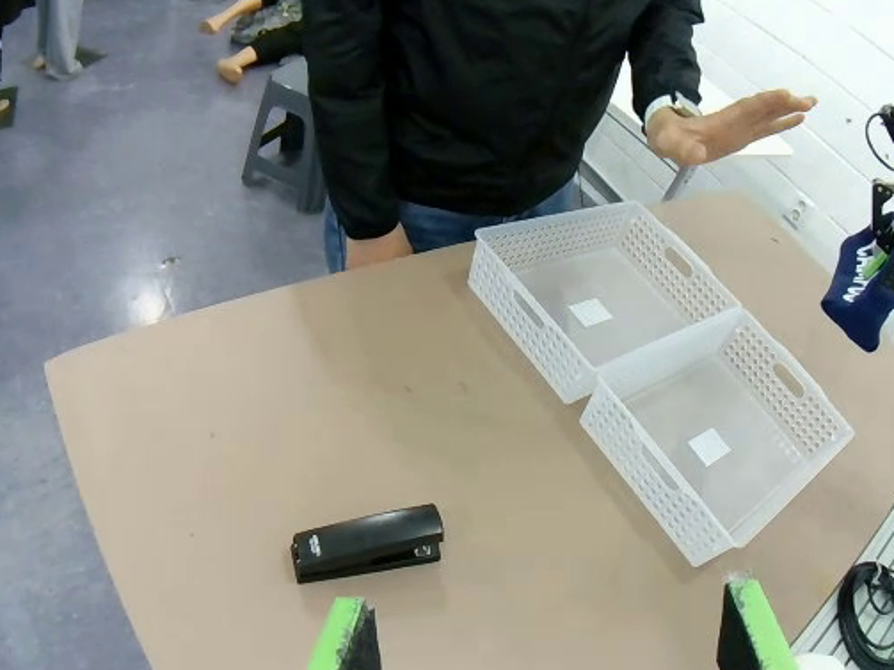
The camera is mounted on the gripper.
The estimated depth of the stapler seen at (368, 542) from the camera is 46.4 cm.
